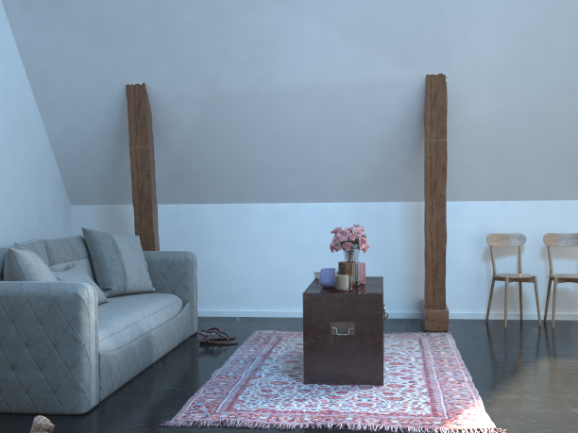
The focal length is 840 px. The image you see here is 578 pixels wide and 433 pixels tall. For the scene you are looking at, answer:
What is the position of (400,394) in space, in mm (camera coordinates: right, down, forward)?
(563, 899, 4244)

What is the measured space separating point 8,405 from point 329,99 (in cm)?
333

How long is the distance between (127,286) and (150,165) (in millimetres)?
1127

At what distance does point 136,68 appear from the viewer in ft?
20.2

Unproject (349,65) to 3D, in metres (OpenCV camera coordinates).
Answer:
(0.44, -1.08, 6.01)

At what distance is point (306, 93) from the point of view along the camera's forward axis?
620cm

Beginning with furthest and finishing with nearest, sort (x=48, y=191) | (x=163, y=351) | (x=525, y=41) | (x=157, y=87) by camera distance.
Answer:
(x=48, y=191) → (x=157, y=87) → (x=525, y=41) → (x=163, y=351)

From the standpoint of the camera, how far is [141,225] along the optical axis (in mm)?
6458

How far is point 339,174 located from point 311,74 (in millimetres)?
958

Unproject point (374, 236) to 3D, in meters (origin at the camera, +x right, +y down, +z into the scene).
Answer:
(0.70, 0.16, 6.87)

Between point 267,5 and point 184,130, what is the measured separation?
50.9 inches

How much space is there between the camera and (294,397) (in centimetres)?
420

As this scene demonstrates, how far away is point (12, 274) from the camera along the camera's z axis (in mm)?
4138

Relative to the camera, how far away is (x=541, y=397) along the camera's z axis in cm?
419

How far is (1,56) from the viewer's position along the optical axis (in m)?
5.86

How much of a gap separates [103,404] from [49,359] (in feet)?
1.31

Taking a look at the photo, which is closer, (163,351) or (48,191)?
(163,351)

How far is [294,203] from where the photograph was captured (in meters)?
6.94

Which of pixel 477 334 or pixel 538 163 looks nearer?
pixel 477 334

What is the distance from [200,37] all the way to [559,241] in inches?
125

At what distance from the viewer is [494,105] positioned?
6144 millimetres

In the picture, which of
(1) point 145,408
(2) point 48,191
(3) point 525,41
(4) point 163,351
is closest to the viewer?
(1) point 145,408

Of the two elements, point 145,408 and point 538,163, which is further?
point 538,163
